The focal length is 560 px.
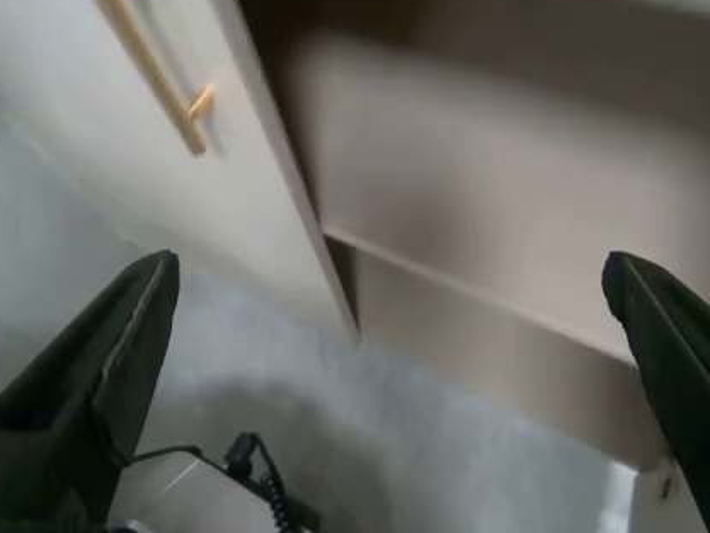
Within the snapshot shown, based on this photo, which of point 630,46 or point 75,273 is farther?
point 75,273

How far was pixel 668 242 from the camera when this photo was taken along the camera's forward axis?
470 millimetres

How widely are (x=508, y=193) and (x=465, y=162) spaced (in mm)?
50

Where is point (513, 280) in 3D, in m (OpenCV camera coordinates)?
(0.138, 0.012, 0.484)

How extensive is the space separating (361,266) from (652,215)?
432 millimetres

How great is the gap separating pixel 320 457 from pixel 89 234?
494 mm

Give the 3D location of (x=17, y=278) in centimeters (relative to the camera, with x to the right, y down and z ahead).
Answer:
(-49.4, 1.8, 81.2)

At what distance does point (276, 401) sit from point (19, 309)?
1.348 ft

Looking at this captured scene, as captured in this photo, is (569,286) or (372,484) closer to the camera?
(569,286)

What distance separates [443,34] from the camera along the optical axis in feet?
1.909

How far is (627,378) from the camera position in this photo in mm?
699

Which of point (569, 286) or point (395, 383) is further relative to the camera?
point (395, 383)

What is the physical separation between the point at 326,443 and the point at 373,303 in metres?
0.218

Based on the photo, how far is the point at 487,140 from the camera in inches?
21.04

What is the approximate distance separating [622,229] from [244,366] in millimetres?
602

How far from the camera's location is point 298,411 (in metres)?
0.840

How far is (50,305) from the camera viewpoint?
0.861m

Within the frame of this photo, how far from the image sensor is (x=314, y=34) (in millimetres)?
618

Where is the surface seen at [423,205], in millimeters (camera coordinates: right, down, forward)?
(63, -56, 519)

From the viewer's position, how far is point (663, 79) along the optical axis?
52.2 cm

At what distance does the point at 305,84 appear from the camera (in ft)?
1.965
